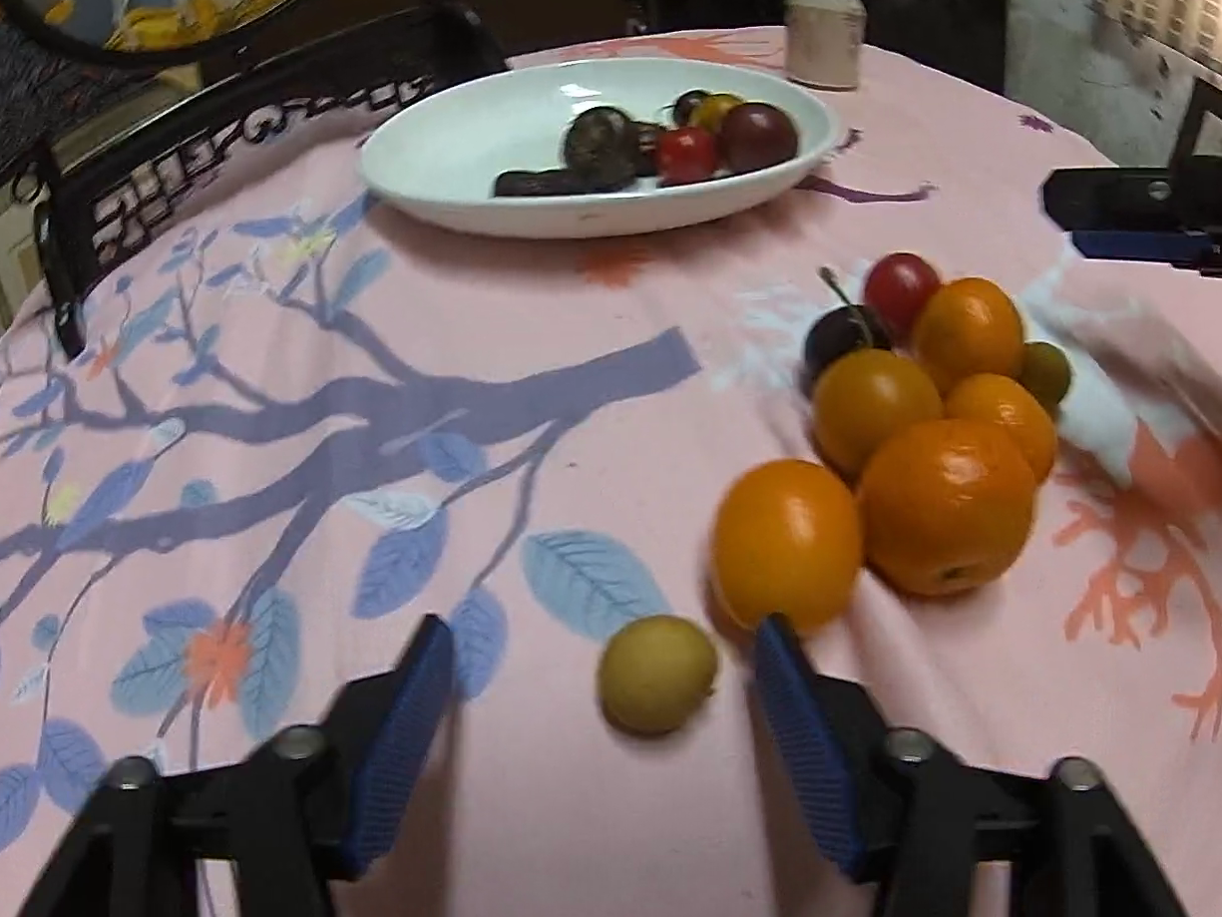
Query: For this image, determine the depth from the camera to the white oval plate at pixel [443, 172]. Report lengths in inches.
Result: Estimated at 12.2 in.
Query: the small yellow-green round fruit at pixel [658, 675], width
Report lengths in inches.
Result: My estimate is 1.0 in.
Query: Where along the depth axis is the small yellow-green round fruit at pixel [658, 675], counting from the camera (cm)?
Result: I'd say 11.6 cm.
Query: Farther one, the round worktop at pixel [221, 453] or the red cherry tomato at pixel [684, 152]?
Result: The red cherry tomato is the more distant one.
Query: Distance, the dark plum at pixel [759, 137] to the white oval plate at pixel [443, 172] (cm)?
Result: I'd say 17.6 cm.
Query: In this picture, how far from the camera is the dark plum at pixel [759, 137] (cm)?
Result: I'd estimate 24.2 cm.
